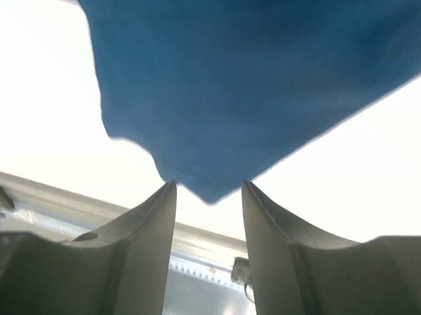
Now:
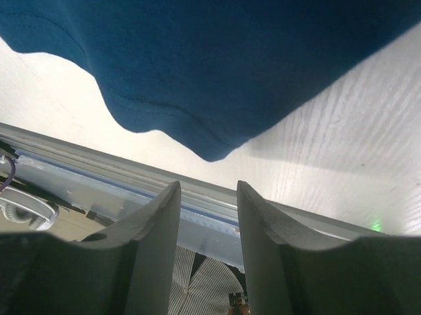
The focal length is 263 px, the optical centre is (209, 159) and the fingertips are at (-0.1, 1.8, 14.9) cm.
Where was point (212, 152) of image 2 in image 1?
[209, 191]
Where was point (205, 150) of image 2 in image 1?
[203, 189]
